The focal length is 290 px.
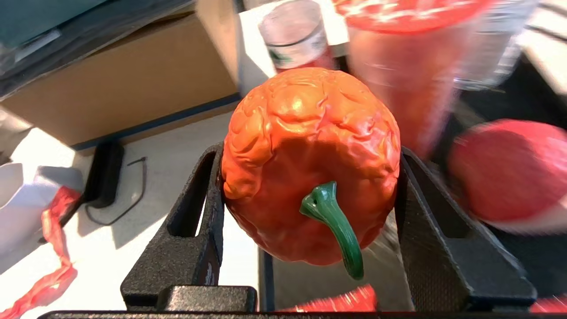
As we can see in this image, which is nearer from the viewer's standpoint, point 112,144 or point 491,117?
point 491,117

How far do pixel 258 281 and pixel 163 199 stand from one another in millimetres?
182

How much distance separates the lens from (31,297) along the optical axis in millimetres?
356

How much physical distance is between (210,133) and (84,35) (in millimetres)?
185

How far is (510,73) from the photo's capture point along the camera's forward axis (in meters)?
0.320

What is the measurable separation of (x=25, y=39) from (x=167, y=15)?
5.57 inches

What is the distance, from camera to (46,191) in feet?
1.323

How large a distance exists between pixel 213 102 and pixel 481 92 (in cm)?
34.6

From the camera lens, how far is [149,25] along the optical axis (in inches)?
13.07

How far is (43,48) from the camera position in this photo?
294 millimetres

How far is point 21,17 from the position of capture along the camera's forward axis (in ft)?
0.919

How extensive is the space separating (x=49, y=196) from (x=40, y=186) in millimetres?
19

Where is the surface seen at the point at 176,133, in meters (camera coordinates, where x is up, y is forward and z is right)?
(0.045, 0.448, -0.170)

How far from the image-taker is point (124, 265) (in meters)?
0.352

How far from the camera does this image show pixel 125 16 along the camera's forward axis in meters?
0.294

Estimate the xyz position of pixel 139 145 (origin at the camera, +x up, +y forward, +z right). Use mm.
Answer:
(27, 458, -233)

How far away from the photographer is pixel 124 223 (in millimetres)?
386

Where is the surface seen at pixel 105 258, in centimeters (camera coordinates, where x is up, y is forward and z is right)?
(-12.3, 36.7, -23.1)

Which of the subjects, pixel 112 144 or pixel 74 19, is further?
pixel 112 144

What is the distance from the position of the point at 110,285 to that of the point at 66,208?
0.149 metres
